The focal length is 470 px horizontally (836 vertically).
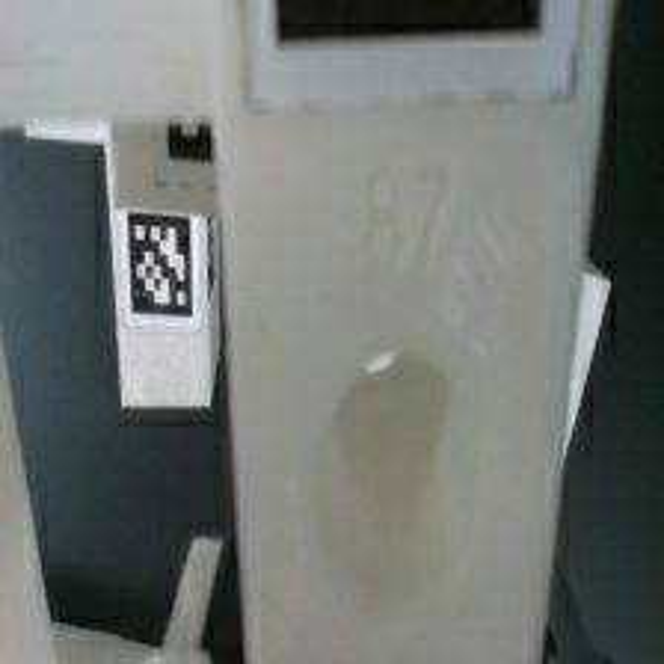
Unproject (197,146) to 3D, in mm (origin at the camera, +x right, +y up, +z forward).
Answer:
(-25, 18, 84)

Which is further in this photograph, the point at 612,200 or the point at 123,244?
the point at 612,200

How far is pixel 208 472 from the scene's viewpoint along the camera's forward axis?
0.693 feet

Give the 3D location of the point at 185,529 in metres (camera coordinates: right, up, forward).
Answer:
(-0.070, -0.053, 0.216)

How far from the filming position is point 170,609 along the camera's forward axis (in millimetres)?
225

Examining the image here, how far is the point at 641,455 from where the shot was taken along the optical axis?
8.77 inches

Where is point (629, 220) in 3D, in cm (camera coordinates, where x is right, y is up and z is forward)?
(12.3, 2.5, 19.7)

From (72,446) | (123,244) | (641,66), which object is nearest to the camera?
(123,244)

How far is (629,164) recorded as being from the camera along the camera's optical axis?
0.192 metres

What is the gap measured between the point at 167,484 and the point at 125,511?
0.020m

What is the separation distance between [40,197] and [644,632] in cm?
30.8

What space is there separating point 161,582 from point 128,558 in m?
0.016

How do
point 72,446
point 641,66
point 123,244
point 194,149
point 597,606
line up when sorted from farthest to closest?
1. point 597,606
2. point 72,446
3. point 641,66
4. point 123,244
5. point 194,149

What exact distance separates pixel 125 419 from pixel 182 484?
29mm

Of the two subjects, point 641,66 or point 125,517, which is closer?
point 641,66

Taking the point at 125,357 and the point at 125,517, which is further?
the point at 125,517

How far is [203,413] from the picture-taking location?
0.672ft

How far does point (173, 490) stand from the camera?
0.696 ft

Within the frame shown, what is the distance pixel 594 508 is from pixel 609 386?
3.7cm

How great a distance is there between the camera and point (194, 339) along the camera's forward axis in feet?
0.544

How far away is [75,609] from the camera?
22.2 centimetres

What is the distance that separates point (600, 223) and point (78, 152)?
20.9cm

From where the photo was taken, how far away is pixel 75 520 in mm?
212
